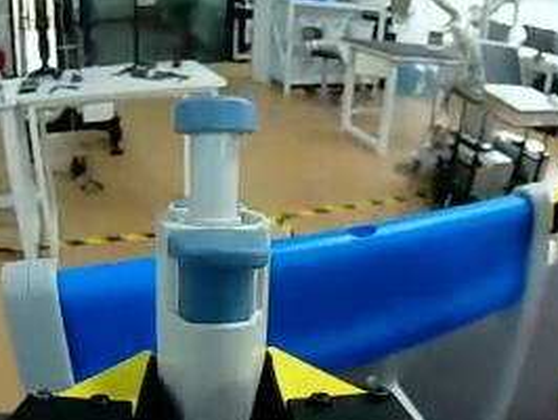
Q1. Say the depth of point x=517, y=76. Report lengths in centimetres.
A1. 208.4cm, roughly.

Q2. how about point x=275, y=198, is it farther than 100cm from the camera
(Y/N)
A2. Y

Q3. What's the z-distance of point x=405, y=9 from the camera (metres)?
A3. Point x=405, y=9 sits about 2.618m away.

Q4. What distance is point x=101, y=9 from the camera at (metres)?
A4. It's 4.863m away.

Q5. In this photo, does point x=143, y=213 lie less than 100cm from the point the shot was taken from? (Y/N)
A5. N

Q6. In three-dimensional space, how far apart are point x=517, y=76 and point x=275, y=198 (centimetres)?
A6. About 151.2cm.

